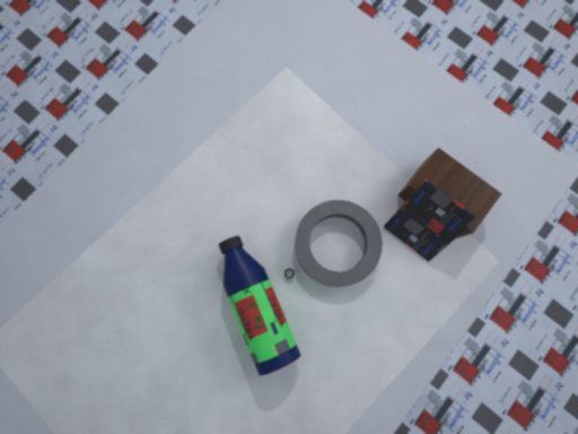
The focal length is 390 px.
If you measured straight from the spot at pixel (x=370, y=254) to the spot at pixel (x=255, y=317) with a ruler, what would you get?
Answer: 168 mm
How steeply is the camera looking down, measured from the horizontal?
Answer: 79°
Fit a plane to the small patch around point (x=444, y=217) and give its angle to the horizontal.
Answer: 50°
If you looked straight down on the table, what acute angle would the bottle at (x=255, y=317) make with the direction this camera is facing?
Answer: 24°
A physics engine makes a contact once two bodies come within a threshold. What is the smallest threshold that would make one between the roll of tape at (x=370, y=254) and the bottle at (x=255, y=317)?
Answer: 45 mm
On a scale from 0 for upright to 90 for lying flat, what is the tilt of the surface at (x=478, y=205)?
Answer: 90°
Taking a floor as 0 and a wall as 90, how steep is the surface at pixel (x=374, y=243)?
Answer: 1°
